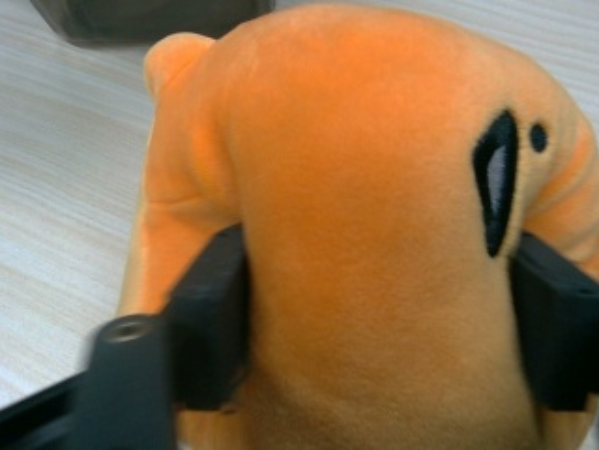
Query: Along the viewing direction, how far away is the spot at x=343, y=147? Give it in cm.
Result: 7.6 cm
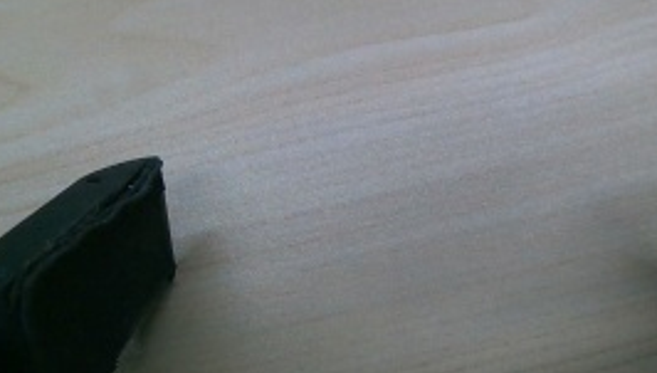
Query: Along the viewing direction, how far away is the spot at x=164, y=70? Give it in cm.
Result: 12.4 cm
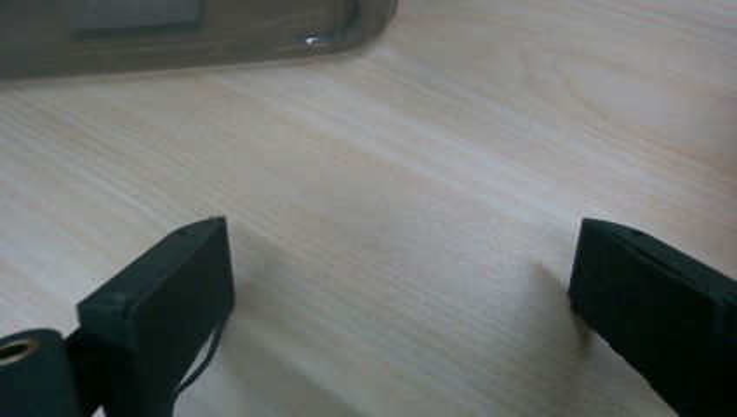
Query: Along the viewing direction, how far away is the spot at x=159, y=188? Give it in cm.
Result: 11.4 cm
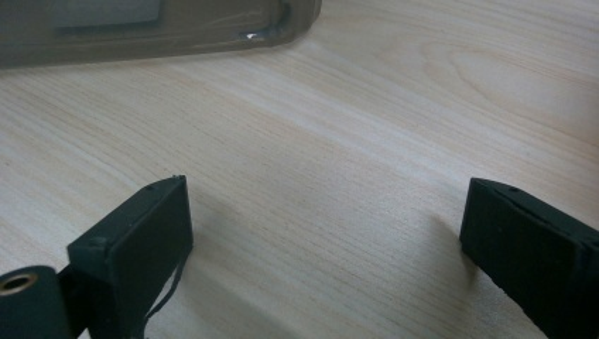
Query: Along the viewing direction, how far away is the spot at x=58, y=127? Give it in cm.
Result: 11.9 cm
